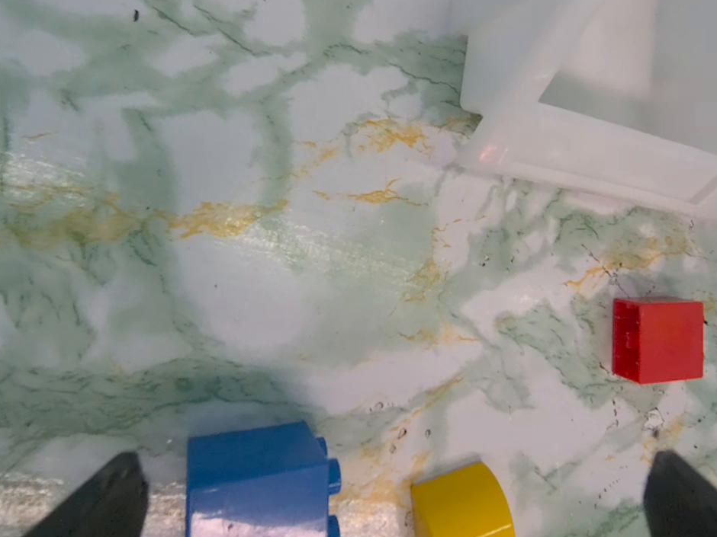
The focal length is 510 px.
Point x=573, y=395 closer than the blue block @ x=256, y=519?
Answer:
No.
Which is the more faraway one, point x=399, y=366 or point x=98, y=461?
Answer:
Point x=399, y=366.
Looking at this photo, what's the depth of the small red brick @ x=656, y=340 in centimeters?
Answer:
22.1 centimetres.
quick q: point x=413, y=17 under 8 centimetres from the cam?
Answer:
No.
